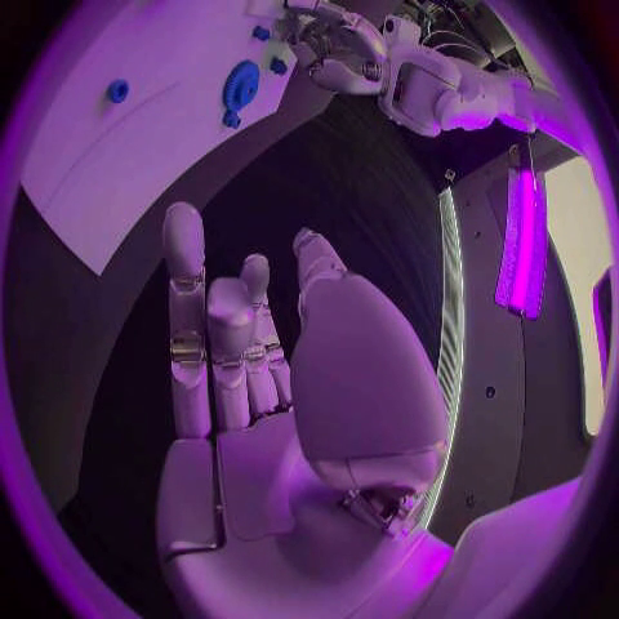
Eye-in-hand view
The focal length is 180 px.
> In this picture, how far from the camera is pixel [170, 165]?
145 millimeters
